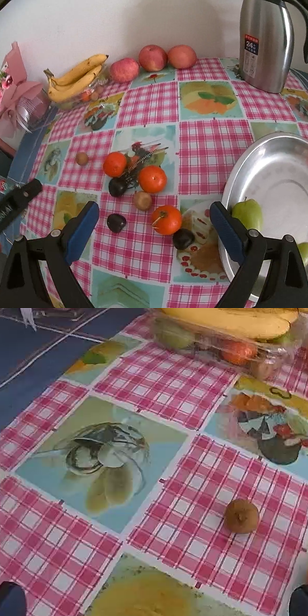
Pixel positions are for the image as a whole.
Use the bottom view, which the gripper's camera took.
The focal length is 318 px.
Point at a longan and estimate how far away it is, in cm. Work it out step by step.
Pixel: (241, 516)
Edge pixels: (223, 516), (259, 516)
Size in pixels = 259 - 223 = 36 px
Actual size: about 2.7 cm
Distance = focal length * actual size / size in pixels = 318 * 2.7 / 36 = 23.9 cm
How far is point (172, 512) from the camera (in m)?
0.24
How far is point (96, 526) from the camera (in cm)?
23.5
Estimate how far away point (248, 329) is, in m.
0.30
